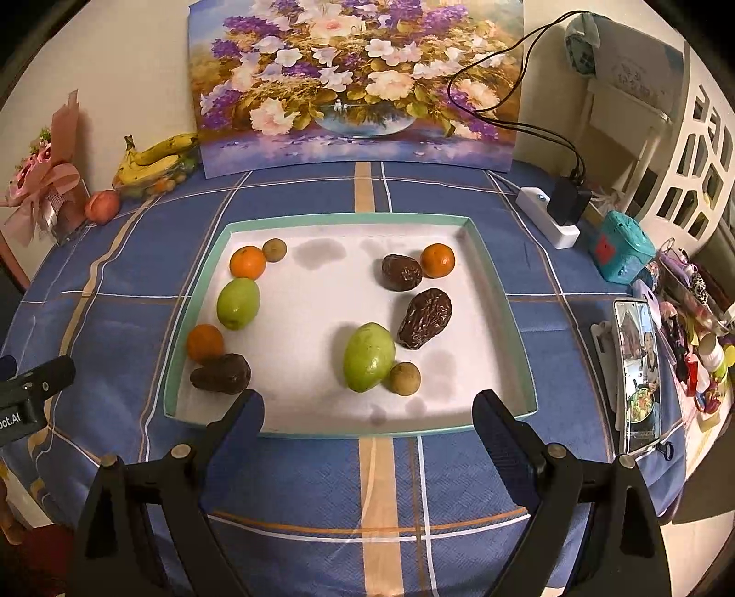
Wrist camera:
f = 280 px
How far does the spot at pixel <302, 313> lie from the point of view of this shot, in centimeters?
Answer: 26.0 cm.
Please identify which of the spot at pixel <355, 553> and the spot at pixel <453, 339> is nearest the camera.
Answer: The spot at pixel <355, 553>.
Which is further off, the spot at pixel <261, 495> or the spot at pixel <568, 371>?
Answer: The spot at pixel <568, 371>.
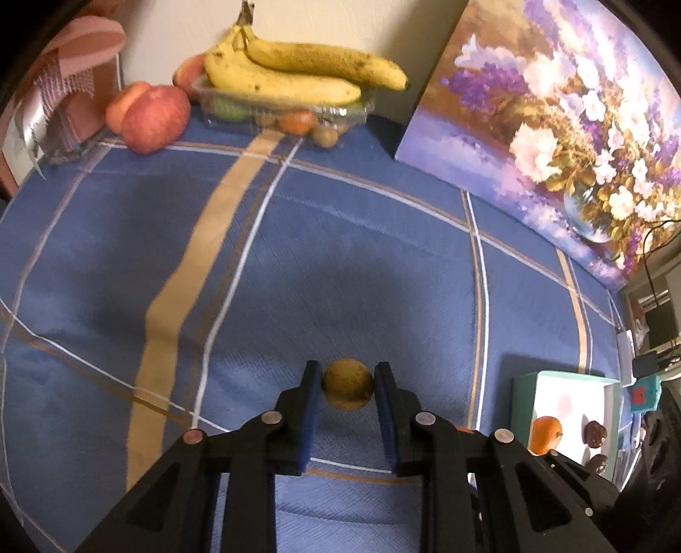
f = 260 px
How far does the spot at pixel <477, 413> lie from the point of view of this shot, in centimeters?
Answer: 17.6 cm.
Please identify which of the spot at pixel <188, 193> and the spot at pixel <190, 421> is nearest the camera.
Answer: The spot at pixel <190, 421>.
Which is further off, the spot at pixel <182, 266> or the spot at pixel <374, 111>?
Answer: The spot at pixel <374, 111>.
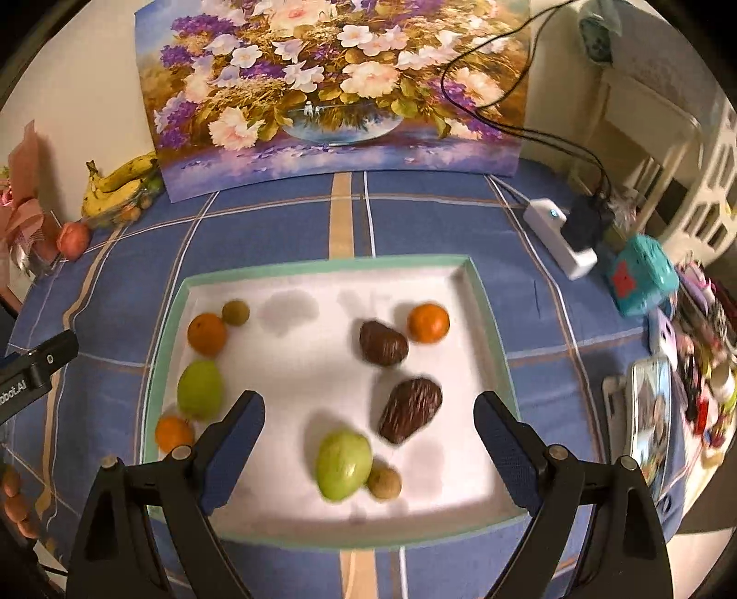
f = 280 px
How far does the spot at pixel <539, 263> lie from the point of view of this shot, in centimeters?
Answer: 29.0 cm.
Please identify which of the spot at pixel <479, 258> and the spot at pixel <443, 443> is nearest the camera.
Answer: The spot at pixel <443, 443>.
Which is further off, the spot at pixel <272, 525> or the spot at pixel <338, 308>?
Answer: The spot at pixel <338, 308>.
